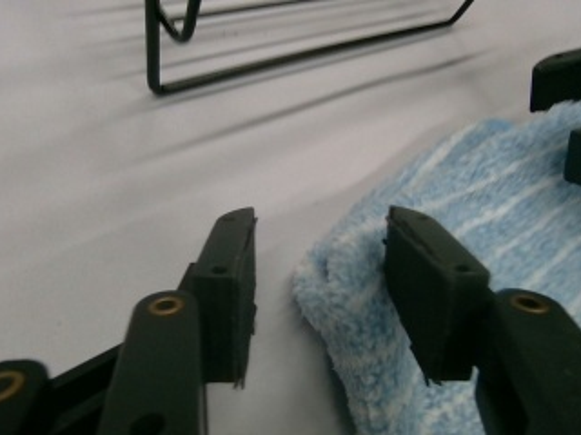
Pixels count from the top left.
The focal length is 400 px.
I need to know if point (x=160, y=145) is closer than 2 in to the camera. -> Nope.
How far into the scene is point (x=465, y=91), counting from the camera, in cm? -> 22.0
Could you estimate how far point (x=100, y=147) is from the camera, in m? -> 0.134
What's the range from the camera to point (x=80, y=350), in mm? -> 103
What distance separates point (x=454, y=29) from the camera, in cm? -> 25.0
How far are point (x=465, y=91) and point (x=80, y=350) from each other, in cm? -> 21.9
